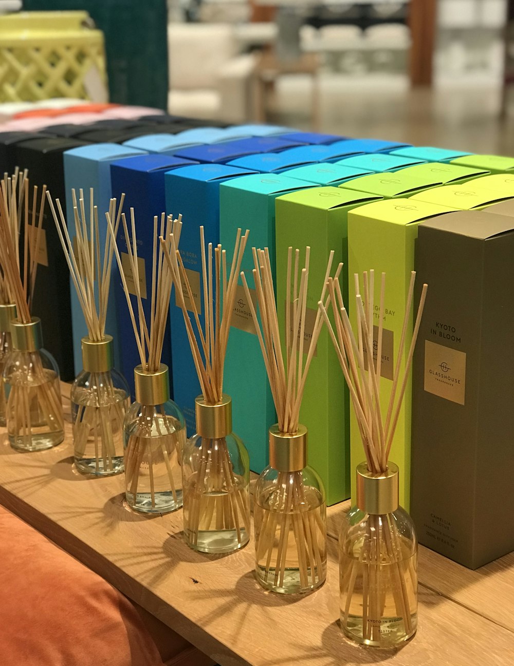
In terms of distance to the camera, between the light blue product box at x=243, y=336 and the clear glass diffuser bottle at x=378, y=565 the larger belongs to the light blue product box.
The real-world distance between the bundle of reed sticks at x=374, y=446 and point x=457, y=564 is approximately 20.2 cm.
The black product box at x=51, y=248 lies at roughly 158.8 cm from the camera.
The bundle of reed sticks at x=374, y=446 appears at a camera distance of 107.5 cm.
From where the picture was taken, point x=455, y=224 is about 114.4 cm away.
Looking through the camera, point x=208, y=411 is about 118.8 cm away.
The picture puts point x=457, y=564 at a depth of 121.1 cm.
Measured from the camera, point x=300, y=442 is 113.5 cm away.
